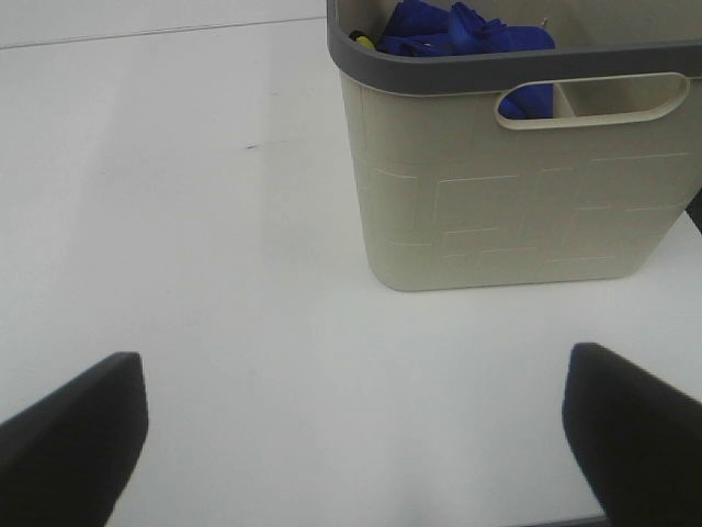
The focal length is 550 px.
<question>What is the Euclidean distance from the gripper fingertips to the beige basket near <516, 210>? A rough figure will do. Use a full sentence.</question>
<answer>The distance separating the beige basket near <516, 210> from the fingertips is 10 in.</answer>
